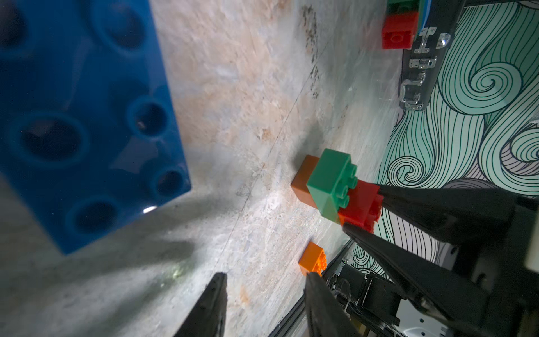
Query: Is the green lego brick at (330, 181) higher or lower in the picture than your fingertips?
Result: higher
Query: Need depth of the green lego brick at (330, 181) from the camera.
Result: 5.1 inches
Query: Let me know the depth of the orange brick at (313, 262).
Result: 9.1 inches
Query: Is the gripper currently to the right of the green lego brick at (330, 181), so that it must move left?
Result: no
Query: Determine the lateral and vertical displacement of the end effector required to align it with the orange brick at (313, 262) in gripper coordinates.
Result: 2.3 inches to the right, 4.3 inches down
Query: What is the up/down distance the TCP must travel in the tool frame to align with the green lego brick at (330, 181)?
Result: 0.9 inches up
